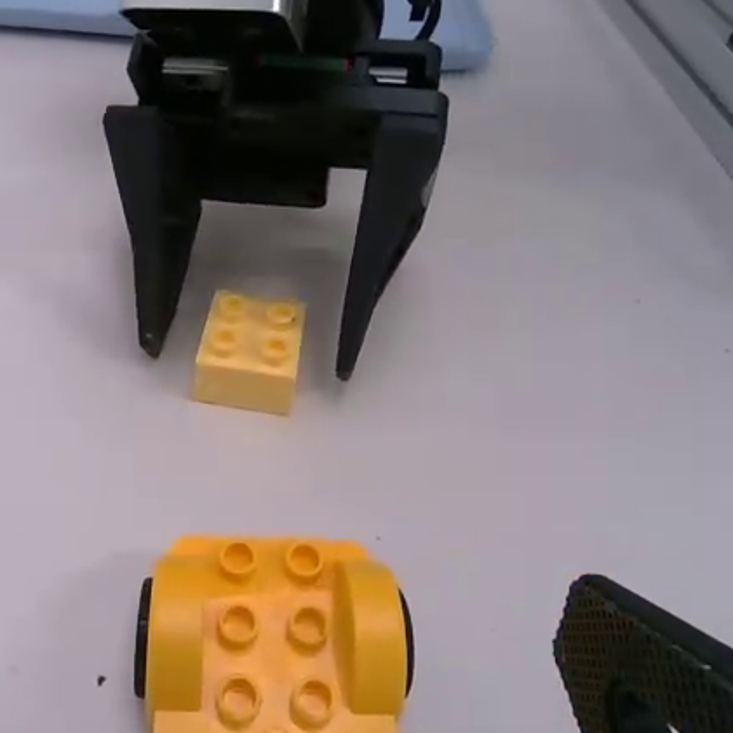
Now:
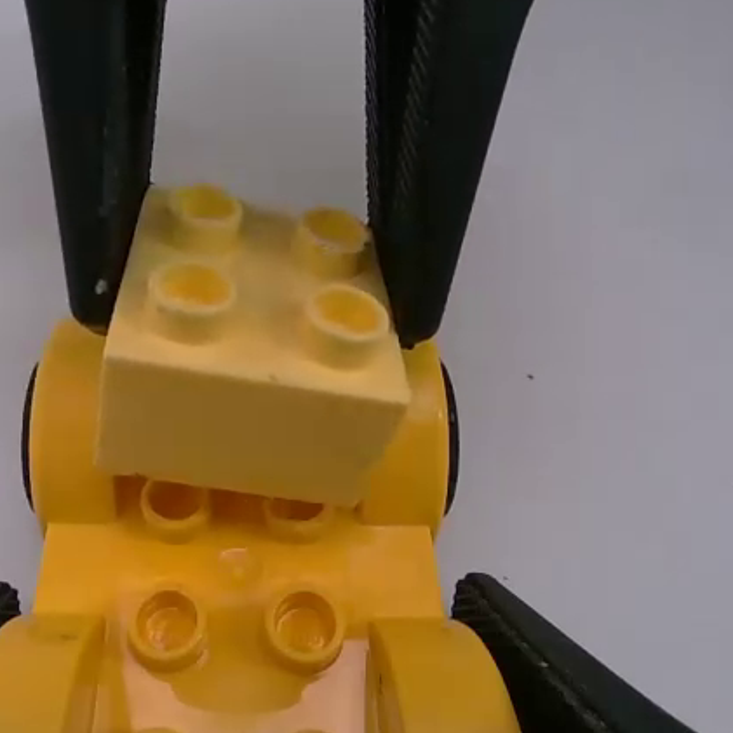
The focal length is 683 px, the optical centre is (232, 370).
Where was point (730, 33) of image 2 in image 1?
[607, 278]
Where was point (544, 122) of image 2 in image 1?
[448, 340]
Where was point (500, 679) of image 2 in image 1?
on the gripper
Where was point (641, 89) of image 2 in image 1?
[527, 319]
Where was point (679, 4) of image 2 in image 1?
[577, 246]
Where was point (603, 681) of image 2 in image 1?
on the gripper
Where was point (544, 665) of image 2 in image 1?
on the gripper
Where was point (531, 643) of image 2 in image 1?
on the gripper
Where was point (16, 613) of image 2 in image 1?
on the gripper
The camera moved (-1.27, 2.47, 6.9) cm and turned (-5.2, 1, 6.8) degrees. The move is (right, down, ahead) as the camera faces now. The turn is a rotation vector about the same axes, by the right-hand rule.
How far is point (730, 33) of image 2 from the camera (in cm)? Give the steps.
In image 1: (607, 278)
Lens distortion: small
With the camera's turn undone = (607, 278) rotated by (5.2, -1, -6.8) degrees = (581, 171)
Disparity in x = 581 - 730 = -149 px
Pixels from centre = 581 - 232 = 349 px
Depth = (focal length * move right - pixels from centre * move ahead) / disparity = (683 * (-1.27) - 349 * 6.9) / (-149) = (-867.41 - 2408.1) / (-149) = -3275.51 / (-149) = 22.0 cm
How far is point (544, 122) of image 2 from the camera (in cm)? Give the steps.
In image 1: (448, 340)
Lens distortion: small
With the camera's turn undone = (448, 340) rotated by (5.2, -1, -6.8) degrees = (428, 253)
Disparity in y = 253 - 122 = 131 px
Pixels from centre = 253 - 370 = -117 px
Depth = (focal length * move down - pixels from centre * move ahead) / disparity = (683 * 2.47 - (-117) * 6.9) / 131 = (1687.01 - (-807.3)) / 131 = 2494.31 / 131 = 19.0 cm
